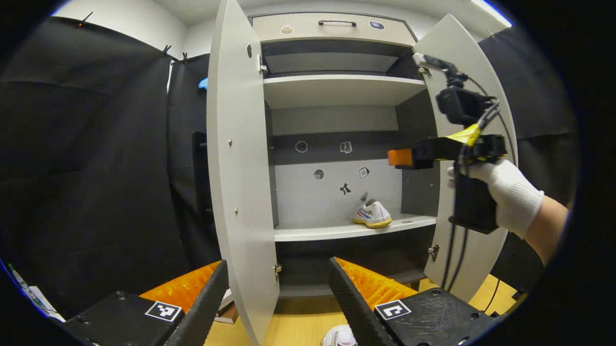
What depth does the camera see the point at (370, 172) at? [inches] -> The camera is 28.6 inches from the point at (370, 172).
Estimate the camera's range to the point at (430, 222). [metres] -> Maybe 0.458 metres.
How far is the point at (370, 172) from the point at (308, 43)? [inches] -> About 21.3 inches.
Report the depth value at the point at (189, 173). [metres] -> About 0.850 metres.
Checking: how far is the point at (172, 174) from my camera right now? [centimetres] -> It's roughly 82.4 centimetres from the lens.
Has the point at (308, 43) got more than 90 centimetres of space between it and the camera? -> No
